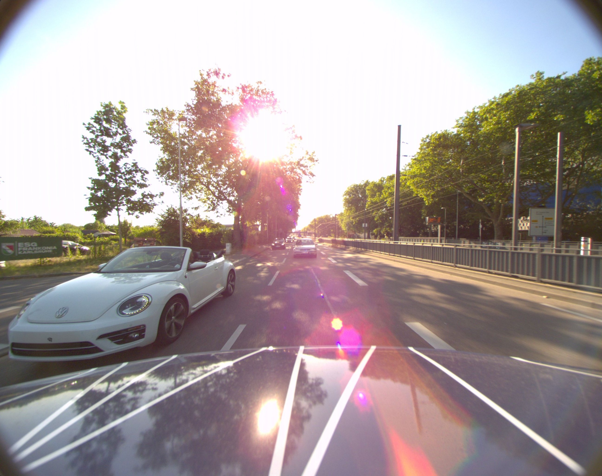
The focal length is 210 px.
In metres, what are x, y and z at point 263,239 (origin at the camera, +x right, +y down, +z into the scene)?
(-7.23, -0.09, 39.56)

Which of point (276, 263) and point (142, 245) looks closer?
point (276, 263)

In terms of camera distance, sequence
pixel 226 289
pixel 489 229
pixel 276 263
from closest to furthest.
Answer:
pixel 226 289 < pixel 276 263 < pixel 489 229

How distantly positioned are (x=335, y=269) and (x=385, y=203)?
50228mm

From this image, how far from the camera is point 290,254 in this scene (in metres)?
20.3

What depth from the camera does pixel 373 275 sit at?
887 cm

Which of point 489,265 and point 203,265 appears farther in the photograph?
point 489,265

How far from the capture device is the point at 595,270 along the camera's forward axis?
4641mm

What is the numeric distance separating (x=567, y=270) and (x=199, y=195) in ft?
89.3

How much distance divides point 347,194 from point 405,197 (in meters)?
36.1

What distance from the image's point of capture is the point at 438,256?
9463 millimetres

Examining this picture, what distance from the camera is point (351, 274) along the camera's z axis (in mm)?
9166

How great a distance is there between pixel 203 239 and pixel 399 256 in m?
22.1

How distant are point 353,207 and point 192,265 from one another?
73.2 m

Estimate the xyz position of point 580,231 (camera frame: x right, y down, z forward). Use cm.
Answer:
(4006, -127, 3042)

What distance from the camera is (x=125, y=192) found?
10.6 m

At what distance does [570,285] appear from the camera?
4979 mm

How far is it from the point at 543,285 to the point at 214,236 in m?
29.4

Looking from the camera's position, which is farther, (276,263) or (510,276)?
(276,263)

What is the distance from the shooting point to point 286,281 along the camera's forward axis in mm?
8001

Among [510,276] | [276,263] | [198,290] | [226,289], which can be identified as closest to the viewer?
[198,290]

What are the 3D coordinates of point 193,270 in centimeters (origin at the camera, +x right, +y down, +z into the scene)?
(-239, 66, 465)

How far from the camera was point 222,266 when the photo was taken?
5.56m
